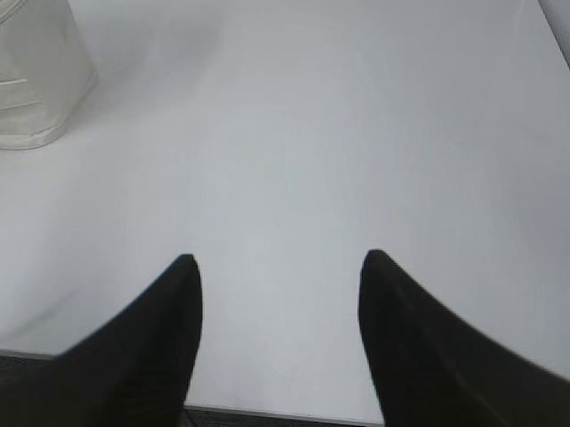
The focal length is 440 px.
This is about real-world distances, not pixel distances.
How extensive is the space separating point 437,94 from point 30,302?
41.4 cm

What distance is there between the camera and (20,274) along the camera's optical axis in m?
0.342

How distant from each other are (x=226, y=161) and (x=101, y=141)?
0.412ft

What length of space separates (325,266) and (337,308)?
0.035 metres

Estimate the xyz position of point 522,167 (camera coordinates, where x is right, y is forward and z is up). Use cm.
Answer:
(21.3, 39.9, 2.7)

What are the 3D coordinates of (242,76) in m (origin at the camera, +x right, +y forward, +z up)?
(-0.048, 0.479, 0.133)

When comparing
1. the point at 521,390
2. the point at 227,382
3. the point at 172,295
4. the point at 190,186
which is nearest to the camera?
the point at 521,390

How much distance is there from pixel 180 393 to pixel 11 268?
1.027 ft

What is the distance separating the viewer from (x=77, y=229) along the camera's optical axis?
14.37 inches

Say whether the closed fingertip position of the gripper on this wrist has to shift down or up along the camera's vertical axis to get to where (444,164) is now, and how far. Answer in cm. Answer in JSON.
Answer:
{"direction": "up", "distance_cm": 5.6}

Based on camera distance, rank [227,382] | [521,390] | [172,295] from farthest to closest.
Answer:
[227,382]
[172,295]
[521,390]

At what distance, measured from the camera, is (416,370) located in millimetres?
79

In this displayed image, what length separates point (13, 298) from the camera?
1.085ft

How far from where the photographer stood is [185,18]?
544 mm

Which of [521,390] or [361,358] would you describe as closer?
[521,390]

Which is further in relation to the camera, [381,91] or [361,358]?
[381,91]

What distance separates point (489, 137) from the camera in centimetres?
42.0

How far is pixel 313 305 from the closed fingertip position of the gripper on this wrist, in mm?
210

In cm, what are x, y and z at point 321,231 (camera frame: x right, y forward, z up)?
(2.8, 36.0, -2.8)

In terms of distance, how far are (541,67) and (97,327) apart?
504mm

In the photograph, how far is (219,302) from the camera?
0.325 meters

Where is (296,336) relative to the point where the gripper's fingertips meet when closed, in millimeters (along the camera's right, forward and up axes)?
(8, 188, -73)

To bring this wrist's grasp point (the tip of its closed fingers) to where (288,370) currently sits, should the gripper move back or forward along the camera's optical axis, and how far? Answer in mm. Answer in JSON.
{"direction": "forward", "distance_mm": 175}

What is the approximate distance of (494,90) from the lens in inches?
18.09

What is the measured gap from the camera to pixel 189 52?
50.3 cm

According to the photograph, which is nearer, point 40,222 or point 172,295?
point 172,295

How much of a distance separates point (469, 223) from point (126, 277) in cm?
27.9
